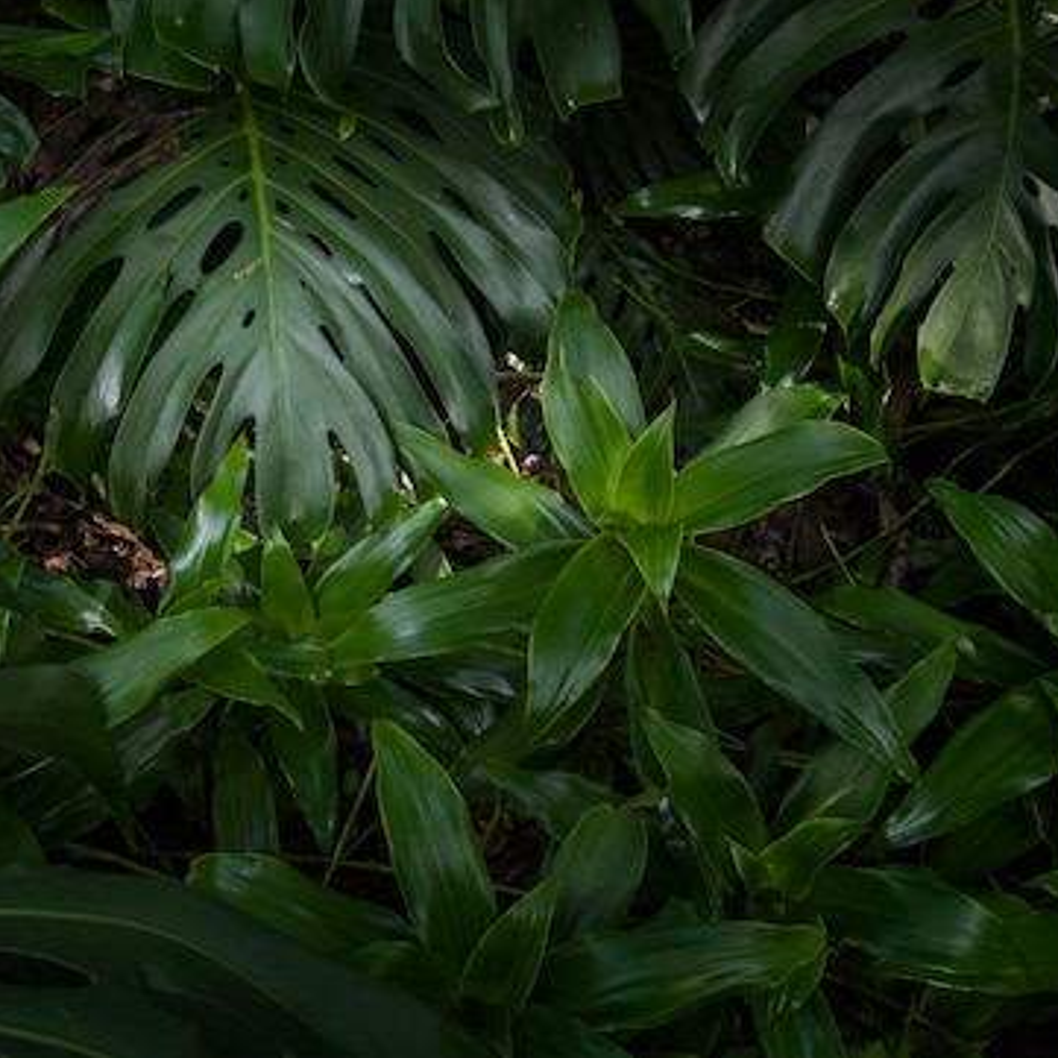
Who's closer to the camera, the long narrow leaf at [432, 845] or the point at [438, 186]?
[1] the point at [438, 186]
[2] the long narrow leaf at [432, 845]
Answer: 2
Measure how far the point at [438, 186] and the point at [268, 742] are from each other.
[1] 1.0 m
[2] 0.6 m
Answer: 2
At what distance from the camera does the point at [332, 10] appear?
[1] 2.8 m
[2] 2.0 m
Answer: 2
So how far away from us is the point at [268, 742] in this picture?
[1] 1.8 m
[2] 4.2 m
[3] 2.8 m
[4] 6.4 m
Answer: 1
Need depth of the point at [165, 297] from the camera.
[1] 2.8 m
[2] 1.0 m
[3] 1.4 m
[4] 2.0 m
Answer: 4
